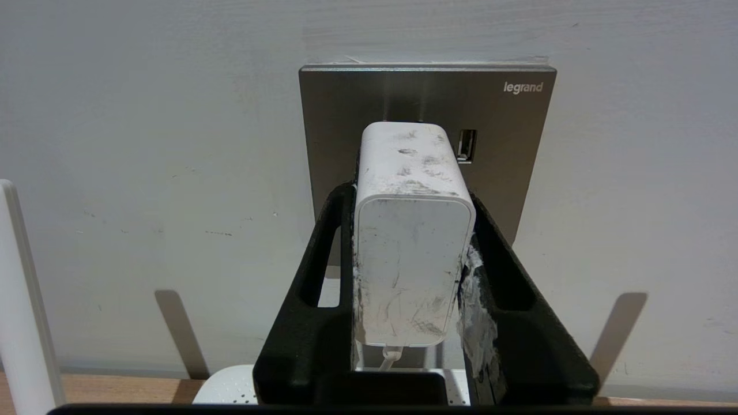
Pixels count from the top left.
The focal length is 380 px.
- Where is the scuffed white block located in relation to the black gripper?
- The scuffed white block is between the two jaws of the black gripper.
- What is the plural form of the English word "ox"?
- Oxen
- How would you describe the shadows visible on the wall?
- Dark and fairly well defined
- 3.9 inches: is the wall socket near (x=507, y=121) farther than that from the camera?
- Yes
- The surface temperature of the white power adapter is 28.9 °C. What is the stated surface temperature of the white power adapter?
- 28.9 °C
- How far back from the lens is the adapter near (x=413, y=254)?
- 3.9 inches
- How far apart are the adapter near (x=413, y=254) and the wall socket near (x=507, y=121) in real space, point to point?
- 2.5 inches
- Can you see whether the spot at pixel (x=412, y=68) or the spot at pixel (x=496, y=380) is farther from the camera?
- The spot at pixel (x=412, y=68)
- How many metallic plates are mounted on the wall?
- There is one metallic plate mounted on the wall.
